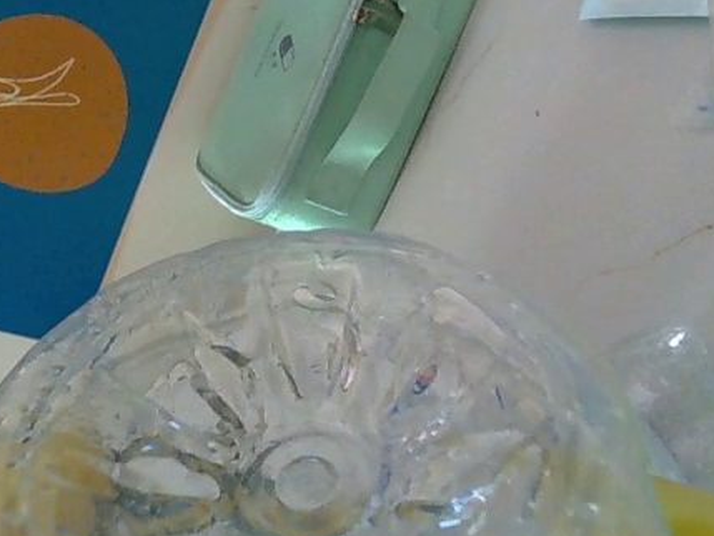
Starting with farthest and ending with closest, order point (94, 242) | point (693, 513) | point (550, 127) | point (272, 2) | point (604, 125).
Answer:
point (94, 242), point (272, 2), point (550, 127), point (604, 125), point (693, 513)

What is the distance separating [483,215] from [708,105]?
13.3 cm

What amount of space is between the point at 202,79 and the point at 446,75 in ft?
0.867

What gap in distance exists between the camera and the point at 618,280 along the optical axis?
0.304m

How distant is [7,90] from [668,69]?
1.686 ft

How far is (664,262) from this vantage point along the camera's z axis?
0.288m

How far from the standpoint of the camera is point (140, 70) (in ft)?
1.927

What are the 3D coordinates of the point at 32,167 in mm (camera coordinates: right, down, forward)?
(-298, -92, 574)

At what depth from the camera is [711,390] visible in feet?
0.845

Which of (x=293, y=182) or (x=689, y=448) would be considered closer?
(x=689, y=448)

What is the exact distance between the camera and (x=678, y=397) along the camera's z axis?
26.7cm

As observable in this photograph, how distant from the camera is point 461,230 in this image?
0.404m

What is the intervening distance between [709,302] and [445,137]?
8.65 inches

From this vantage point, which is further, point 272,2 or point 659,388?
point 272,2

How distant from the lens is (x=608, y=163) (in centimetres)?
32.5

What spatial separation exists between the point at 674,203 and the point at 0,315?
1.896 ft

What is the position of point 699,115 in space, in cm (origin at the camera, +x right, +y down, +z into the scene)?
(14.8, -6.6, 29.2)

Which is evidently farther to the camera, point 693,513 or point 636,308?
point 636,308

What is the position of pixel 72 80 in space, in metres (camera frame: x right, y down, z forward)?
(-0.258, -0.170, 0.565)

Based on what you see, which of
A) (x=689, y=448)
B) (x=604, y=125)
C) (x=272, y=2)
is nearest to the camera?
(x=689, y=448)

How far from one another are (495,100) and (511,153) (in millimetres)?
47

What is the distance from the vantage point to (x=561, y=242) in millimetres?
337

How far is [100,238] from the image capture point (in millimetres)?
621
